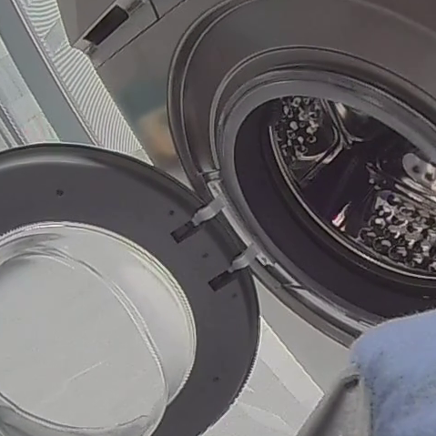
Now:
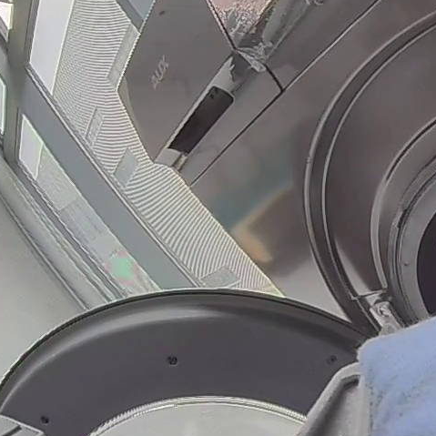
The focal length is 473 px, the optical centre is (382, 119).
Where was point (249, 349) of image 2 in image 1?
[114, 194]
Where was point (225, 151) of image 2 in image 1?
[120, 50]
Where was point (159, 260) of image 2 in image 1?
[74, 131]
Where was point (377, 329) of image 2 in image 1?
[211, 200]
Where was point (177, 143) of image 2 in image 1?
[90, 37]
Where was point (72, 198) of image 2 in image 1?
[0, 58]
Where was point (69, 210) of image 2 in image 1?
out of view
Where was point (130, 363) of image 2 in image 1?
[30, 190]
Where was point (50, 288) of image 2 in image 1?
out of view
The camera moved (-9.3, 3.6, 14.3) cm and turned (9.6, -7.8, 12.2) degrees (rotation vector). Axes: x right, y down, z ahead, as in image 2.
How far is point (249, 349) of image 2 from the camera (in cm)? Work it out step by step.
In image 1: (114, 194)
Lens distortion: too large to triangulate
Estimated depth: about 34.1 cm
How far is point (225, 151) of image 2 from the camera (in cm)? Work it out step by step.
In image 1: (120, 50)
Lens distortion: too large to triangulate
Estimated depth: about 36.5 cm
